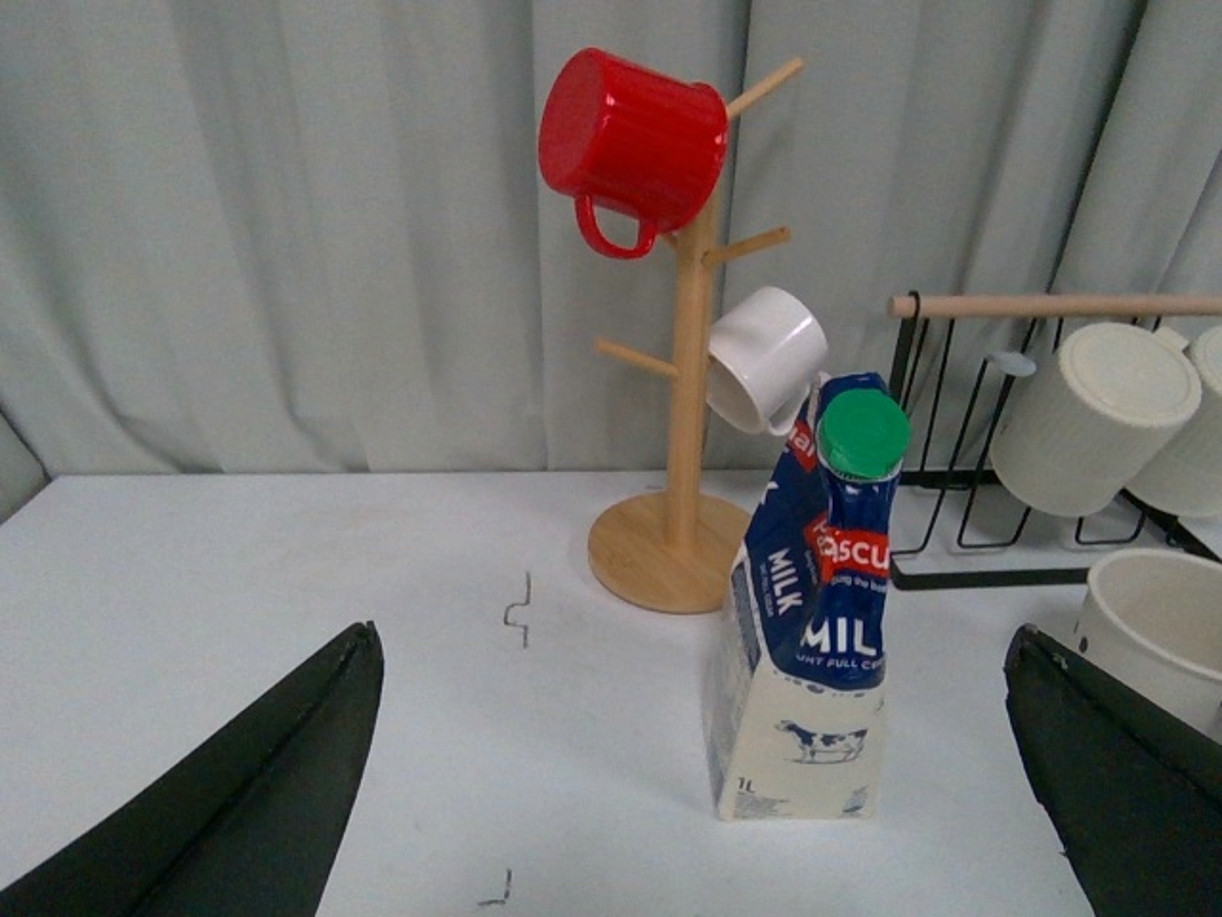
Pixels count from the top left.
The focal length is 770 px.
In this image, is the red mug located at <634, 142> narrower than 7 centimeters? True or false?
=> false
